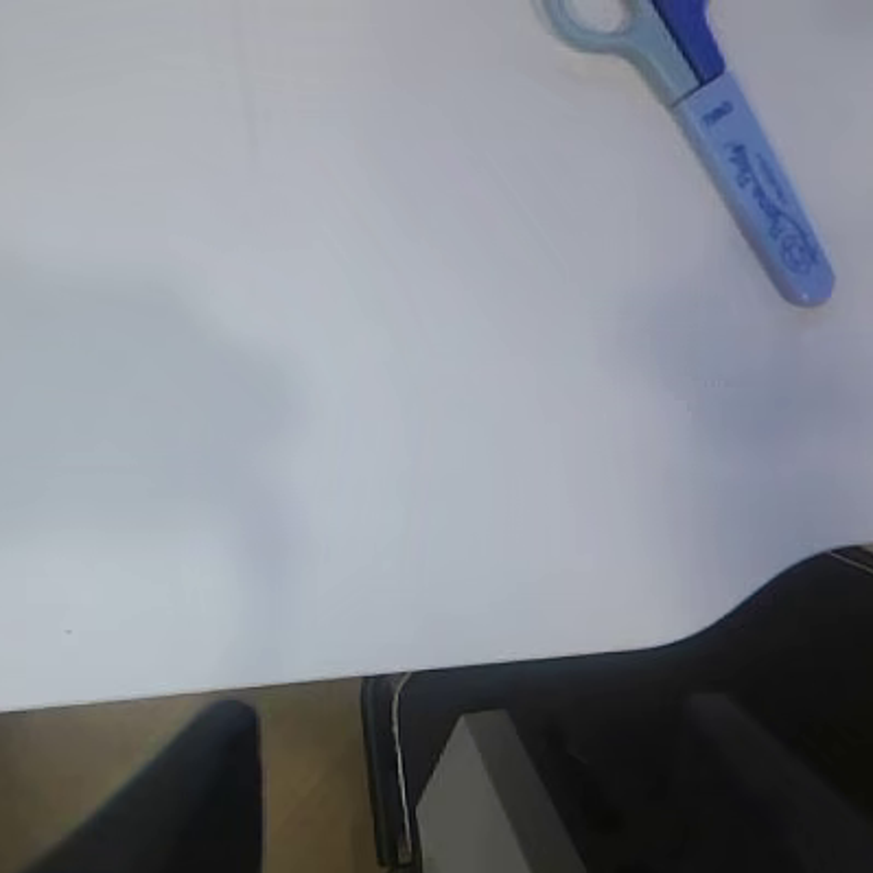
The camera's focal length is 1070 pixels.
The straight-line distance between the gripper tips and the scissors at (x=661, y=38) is 24 cm.
